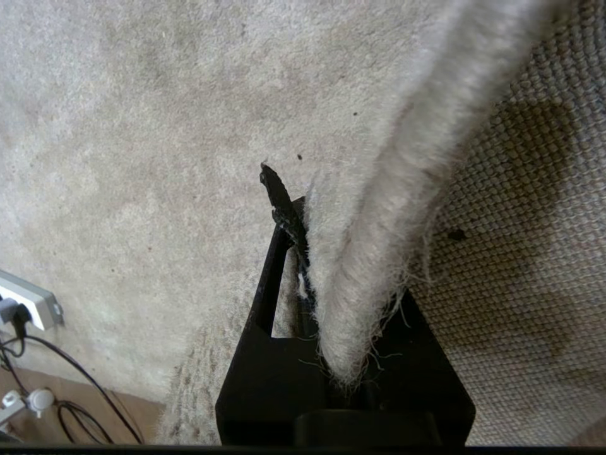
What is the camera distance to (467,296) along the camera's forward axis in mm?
254

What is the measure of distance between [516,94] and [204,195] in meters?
0.257

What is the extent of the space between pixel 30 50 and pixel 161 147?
0.626 feet

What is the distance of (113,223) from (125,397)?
0.339m

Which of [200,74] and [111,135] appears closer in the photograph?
[200,74]

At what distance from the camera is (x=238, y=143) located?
0.327 meters

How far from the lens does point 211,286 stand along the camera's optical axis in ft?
1.353

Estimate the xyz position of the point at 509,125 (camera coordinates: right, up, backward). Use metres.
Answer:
(0.103, 0.051, -0.209)

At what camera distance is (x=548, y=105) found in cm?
20.0

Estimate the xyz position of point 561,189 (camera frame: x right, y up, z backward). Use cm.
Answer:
(13.0, 1.9, -21.0)

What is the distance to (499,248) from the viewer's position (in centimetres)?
23.5

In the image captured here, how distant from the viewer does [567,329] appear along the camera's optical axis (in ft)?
0.777

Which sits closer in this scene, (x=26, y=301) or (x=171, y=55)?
(x=171, y=55)

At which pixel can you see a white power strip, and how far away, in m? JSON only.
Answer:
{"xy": [20, 297], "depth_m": 0.628}

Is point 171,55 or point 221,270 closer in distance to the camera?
point 171,55

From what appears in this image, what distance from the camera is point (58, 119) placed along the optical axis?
1.421 ft

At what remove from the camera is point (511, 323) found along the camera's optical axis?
0.818ft

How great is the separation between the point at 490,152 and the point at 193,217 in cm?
26.5
